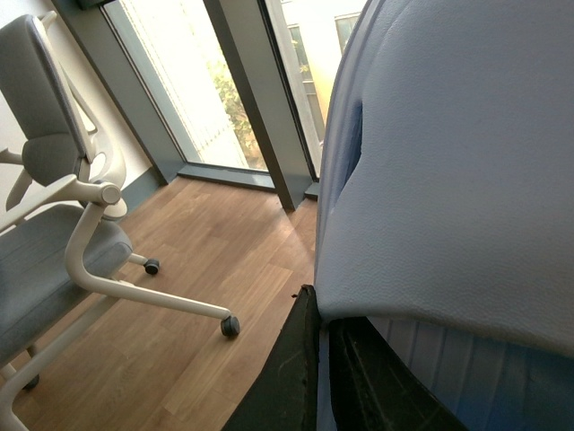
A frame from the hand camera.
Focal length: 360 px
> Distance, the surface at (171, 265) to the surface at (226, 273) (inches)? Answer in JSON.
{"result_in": 10.1}
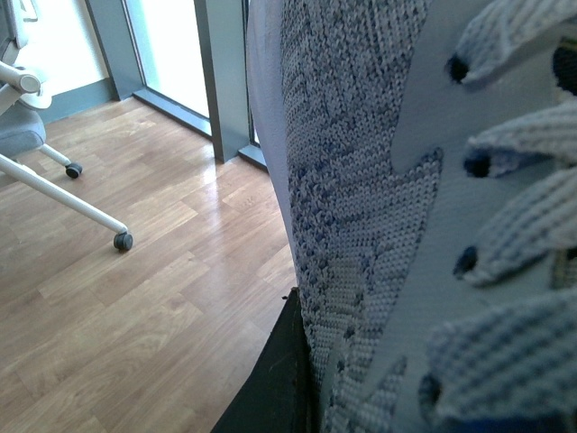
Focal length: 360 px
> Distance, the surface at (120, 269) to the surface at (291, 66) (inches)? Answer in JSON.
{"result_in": 41.0}
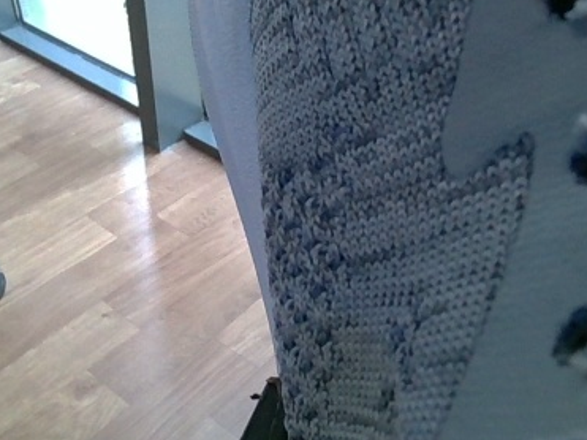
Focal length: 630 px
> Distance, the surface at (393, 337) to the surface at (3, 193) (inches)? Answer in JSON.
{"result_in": 53.6}
